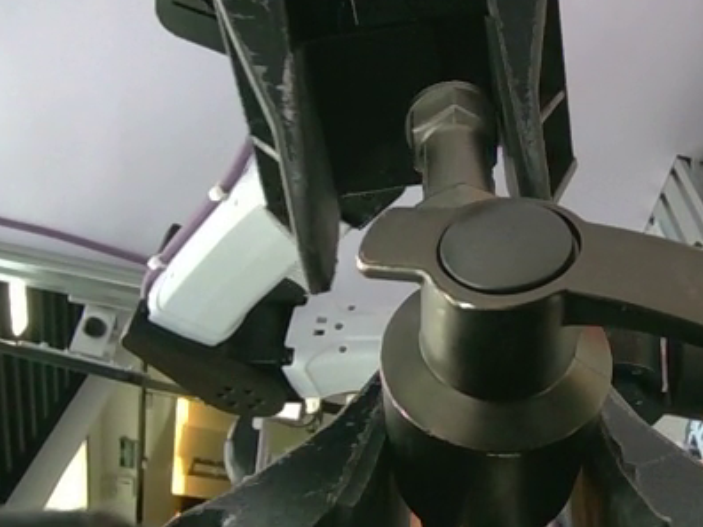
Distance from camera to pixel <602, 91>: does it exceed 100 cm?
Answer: No.
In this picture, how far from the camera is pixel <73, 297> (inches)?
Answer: 36.7 in.
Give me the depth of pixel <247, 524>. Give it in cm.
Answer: 7.7 cm.
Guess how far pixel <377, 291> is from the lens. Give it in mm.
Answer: 554 mm.
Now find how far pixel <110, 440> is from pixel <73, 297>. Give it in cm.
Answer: 405.3 cm.
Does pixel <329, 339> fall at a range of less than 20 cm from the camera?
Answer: No.
